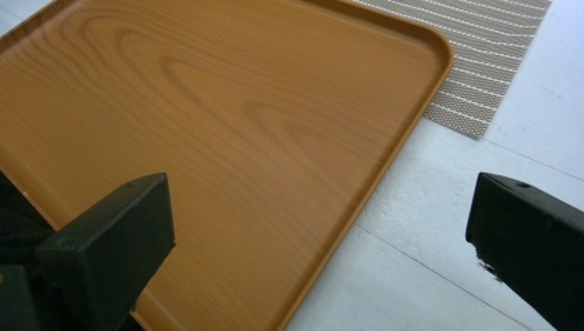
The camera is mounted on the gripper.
From the camera, how far is the point at [197, 268], in cm?
approximately 17.2 centimetres
What's the z-distance of the point at [196, 242] from the camera, in cm?
approximately 18.0 centimetres
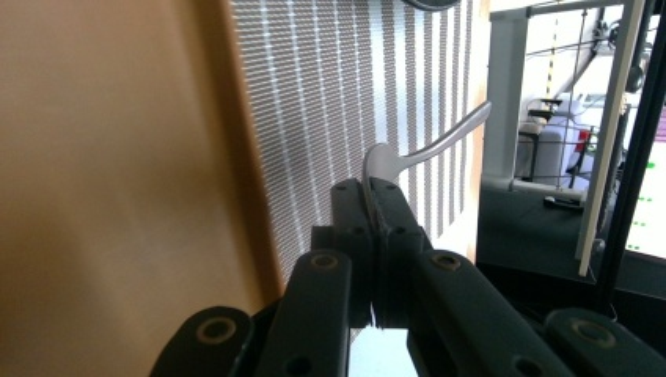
From the camera, how far is the point at [278, 187], in cm?
approximately 13.1 centimetres
What's the z-distance of the point at [225, 193] from the camera, in cm?
approximately 10.8 centimetres
